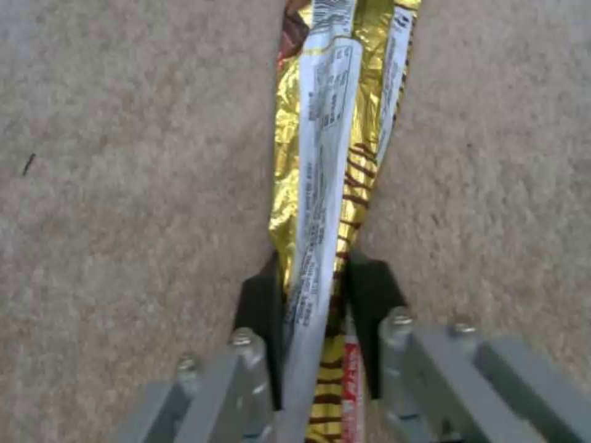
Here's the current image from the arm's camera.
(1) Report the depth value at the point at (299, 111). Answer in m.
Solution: The point at (299, 111) sits about 0.131 metres away.
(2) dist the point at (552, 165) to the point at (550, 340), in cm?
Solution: roughly 5.2 centimetres
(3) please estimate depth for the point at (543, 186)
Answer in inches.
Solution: 4.8 inches.
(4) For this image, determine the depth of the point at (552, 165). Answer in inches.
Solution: Close to 4.8 inches.
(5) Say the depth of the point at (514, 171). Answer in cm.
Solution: Maybe 12.3 centimetres.
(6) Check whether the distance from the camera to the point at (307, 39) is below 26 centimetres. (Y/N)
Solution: Y.
